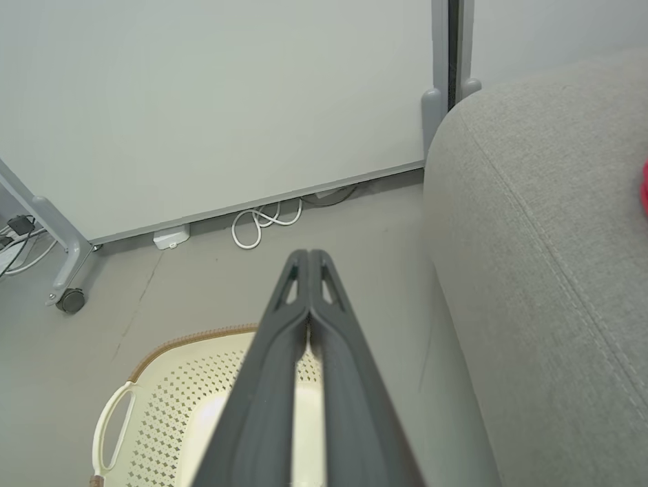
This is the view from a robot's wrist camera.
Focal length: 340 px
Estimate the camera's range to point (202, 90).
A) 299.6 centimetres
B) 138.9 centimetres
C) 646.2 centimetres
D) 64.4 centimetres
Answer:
D
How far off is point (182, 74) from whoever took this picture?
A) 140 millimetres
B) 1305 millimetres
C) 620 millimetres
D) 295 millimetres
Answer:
C
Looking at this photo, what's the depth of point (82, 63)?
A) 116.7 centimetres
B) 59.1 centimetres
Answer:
B
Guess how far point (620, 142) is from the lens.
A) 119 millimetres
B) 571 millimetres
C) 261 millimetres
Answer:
C
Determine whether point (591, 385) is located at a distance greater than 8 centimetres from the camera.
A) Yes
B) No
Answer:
A
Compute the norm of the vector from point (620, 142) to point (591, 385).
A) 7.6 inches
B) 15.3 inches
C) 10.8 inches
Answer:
A
